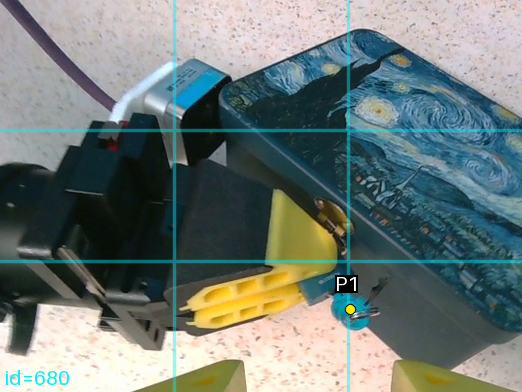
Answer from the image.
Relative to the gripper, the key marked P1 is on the right.
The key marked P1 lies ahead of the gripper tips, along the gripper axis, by 6 cm.
